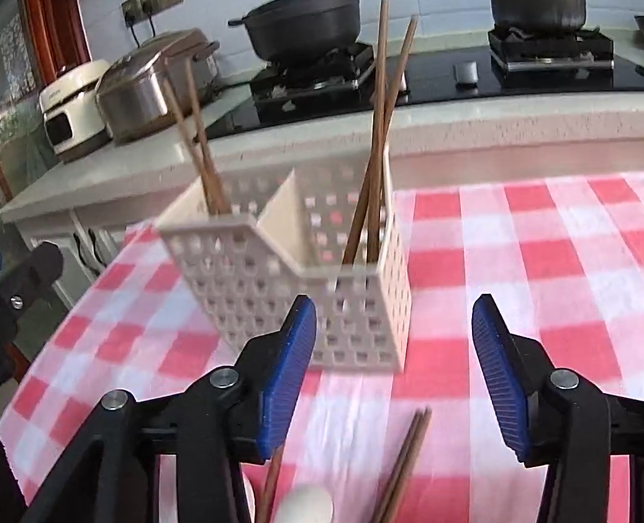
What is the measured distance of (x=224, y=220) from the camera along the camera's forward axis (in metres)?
0.216

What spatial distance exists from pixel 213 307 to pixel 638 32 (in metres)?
1.144

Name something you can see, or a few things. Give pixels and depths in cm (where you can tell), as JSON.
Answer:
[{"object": "hob", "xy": [515, 75], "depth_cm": 48.9}, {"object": "white holder", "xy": [292, 286]}]

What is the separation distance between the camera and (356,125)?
1.513 feet

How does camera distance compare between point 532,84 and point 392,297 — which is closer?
point 392,297

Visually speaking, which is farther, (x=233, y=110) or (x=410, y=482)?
(x=233, y=110)

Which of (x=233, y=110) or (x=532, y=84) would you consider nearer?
(x=532, y=84)

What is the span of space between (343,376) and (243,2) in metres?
1.028

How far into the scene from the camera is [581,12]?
0.441m

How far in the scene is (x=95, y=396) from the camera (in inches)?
13.06

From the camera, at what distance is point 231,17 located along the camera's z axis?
0.921m

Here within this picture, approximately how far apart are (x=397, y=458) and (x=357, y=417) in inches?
1.73

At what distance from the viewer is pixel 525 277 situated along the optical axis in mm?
307

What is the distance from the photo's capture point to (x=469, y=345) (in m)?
0.275

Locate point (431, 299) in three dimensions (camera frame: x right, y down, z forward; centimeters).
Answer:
(9.4, 3.5, 32.5)

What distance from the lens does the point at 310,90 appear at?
0.638 meters

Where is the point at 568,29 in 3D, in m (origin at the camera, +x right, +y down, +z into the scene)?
(0.404, -0.388, 0.459)

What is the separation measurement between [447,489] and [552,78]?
559mm
